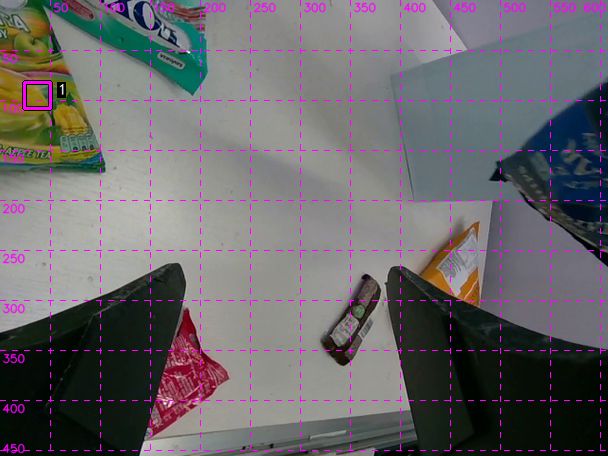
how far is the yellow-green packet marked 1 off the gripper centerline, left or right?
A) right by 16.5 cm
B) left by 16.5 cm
B)
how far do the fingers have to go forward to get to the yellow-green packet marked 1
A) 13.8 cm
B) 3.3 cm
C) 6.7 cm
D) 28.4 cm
A)
